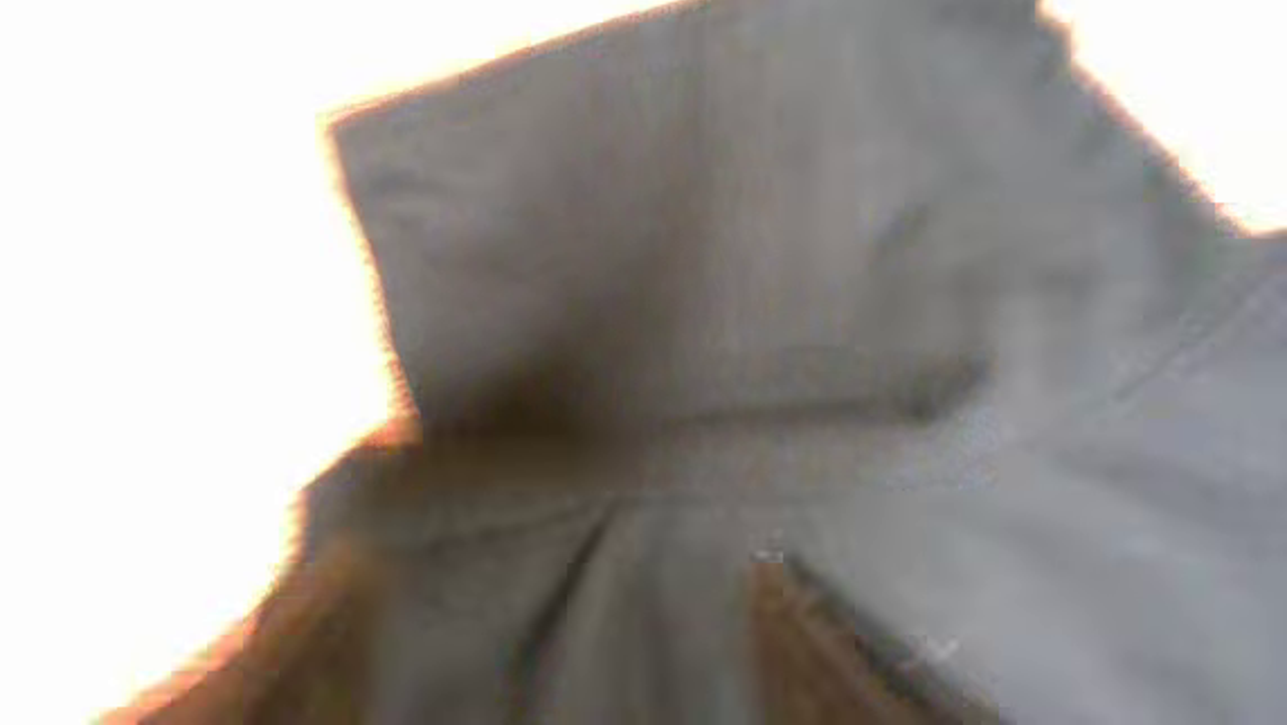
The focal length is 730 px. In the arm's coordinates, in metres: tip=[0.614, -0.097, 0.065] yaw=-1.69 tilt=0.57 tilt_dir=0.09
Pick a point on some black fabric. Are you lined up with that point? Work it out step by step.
Black fabric: pixel (833, 311)
Where the gripper would land: (602, 507)
Gap right in the image ≈ 0.049 m
Gap up in the image ≈ 0.042 m
Image right, in the arm's axes = (cos(yaw), sin(yaw)) = (cos(-1.69), sin(-1.69)) = (-0.119, -0.993)
Image up, in the arm's axes = (-sin(yaw), cos(yaw)) = (0.993, -0.119)
Move = gap right * image right + gap up * image up = 0.049 * (-0.119, -0.993) + 0.042 * (0.993, -0.119) = (0.036, -0.054) m
Target = tip + move = (0.614, -0.097) + (0.036, -0.054) = (0.650, -0.151) m
Length of the move = sqrt(0.036^2 + (-0.054)^2) = 0.065 m
Lined up (within 0.02 m)? 0.065 >= 0.02, so no
